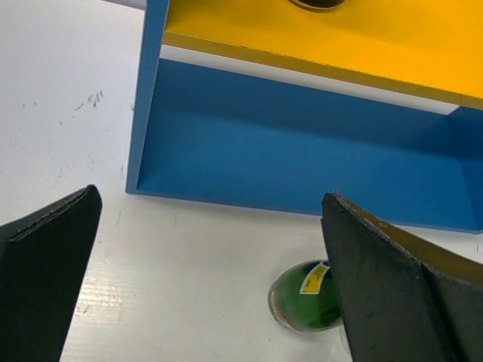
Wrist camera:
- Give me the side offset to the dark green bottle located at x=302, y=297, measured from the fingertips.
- right: 8 cm
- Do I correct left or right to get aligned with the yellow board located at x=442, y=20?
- right
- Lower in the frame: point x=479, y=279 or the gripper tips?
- point x=479, y=279
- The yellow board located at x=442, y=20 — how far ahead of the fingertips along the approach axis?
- 19 cm
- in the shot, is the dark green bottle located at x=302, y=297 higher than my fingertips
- no
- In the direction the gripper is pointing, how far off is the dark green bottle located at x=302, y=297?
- 5 cm
